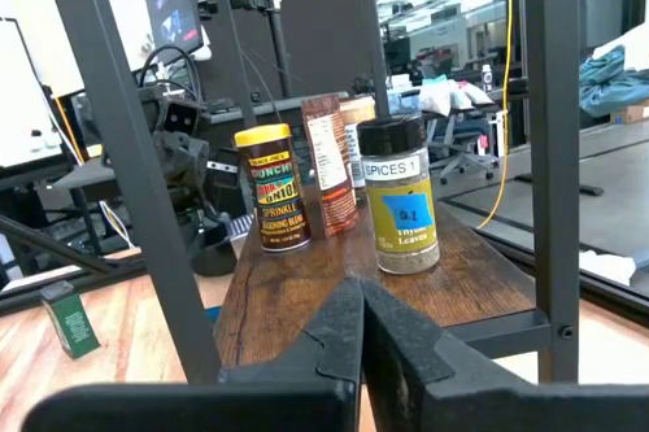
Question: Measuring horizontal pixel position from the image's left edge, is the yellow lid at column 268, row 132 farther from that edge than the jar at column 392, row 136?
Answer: No

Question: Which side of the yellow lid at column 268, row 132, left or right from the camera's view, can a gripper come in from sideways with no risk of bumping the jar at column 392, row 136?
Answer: Left

